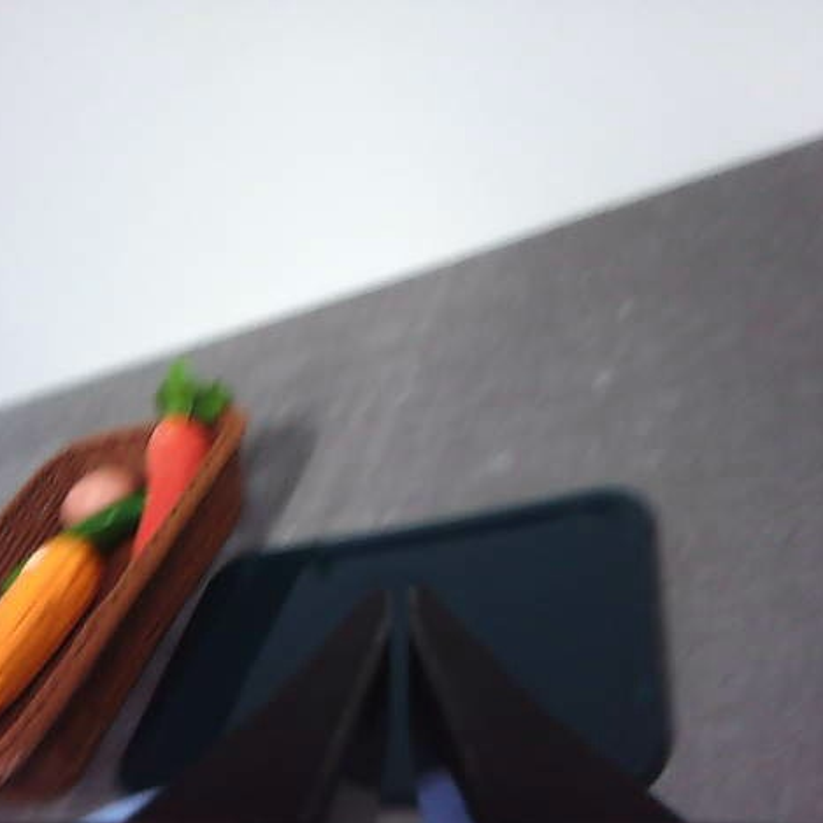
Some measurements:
1. Check which is nearer my gripper tips — the basket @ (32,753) or the carrot @ (188,402).
the basket
